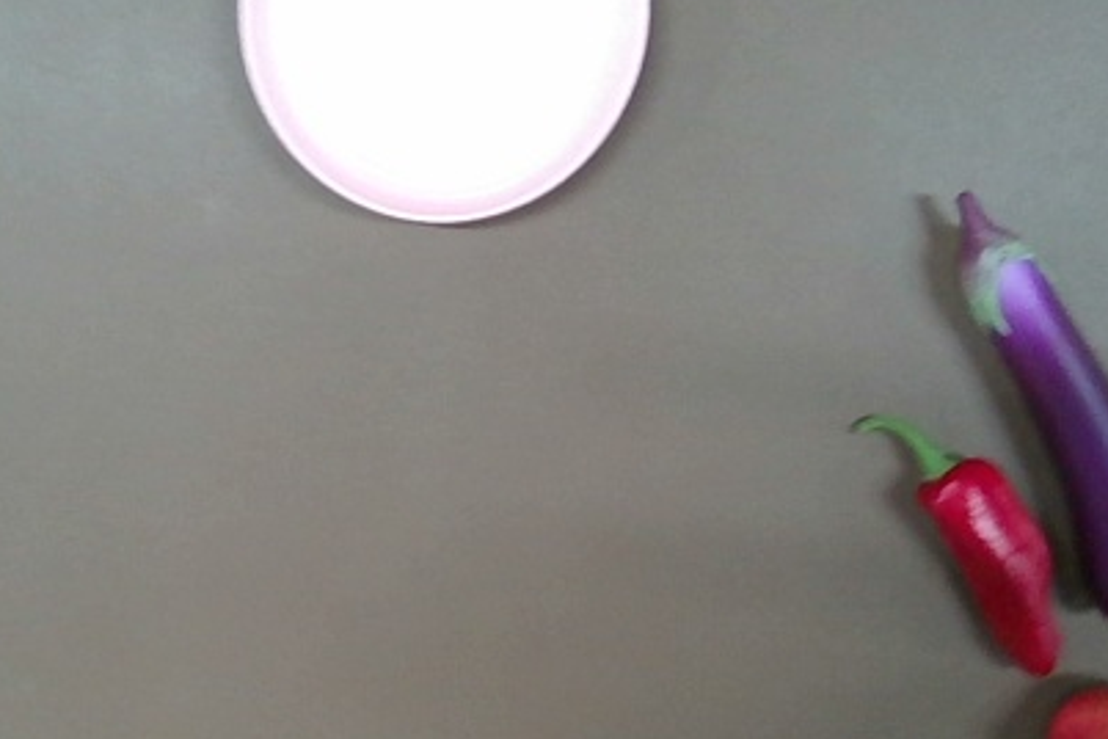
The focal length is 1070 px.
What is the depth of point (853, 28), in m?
0.530
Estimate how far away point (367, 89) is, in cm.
54.2
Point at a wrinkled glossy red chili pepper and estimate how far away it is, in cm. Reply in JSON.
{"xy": [990, 528], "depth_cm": 55.1}
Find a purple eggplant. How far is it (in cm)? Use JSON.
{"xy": [1092, 442], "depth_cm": 53.5}
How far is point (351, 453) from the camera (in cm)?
60.1
